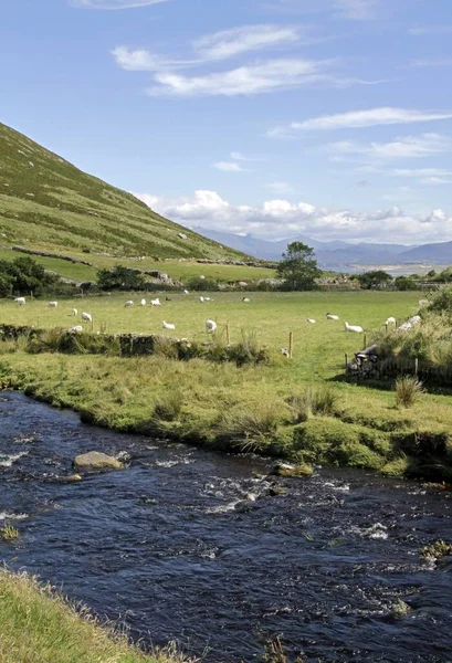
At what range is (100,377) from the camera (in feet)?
108

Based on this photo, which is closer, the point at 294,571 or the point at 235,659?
the point at 235,659

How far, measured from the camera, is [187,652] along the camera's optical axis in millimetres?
11406

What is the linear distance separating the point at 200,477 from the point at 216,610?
806 centimetres

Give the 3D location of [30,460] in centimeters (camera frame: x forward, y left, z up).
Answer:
(2261, 671, -441)

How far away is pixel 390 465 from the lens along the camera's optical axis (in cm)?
2092

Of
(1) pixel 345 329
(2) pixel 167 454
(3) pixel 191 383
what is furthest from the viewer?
(1) pixel 345 329

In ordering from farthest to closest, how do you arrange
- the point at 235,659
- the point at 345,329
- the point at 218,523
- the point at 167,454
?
the point at 345,329 > the point at 167,454 > the point at 218,523 > the point at 235,659

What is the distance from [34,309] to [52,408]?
2968 cm

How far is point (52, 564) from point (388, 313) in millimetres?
43928

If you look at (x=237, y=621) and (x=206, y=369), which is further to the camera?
(x=206, y=369)

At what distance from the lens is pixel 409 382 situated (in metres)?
25.6

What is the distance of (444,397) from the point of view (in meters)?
26.3

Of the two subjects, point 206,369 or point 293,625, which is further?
point 206,369

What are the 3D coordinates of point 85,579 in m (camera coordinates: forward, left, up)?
(14.03, 2.99, -5.28)

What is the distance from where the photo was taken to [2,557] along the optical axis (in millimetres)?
14711

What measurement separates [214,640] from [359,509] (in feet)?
23.7

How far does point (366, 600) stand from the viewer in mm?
13227

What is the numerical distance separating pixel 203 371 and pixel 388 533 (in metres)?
16.1

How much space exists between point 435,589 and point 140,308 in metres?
49.0

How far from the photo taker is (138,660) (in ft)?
28.1

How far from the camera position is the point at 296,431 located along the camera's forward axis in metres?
23.4

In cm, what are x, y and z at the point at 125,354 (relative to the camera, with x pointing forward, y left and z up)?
(3747, 571, -129)
